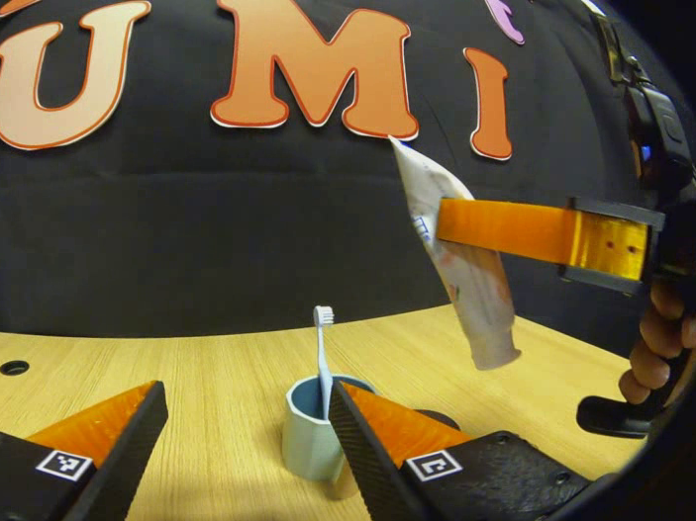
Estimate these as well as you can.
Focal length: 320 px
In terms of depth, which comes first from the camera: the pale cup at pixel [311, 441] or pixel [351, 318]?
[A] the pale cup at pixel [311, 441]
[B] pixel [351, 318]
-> [A]
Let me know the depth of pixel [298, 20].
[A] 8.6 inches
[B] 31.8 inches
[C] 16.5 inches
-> [C]
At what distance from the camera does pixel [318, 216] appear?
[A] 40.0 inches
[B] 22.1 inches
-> [B]
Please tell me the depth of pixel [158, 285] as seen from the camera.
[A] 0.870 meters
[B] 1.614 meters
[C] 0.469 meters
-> [C]
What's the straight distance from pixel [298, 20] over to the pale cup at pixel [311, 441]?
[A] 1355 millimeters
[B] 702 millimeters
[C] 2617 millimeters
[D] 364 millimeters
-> [B]
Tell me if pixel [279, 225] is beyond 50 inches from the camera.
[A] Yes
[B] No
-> [B]
